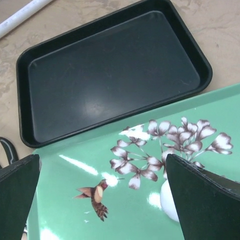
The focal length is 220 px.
Do I correct left or right to get aligned with the green tray at (238, 170)? Right
How far ahead, along the approach direction, is the green tray at (238, 170) from the gripper fingers? (Unit: mm) 69mm
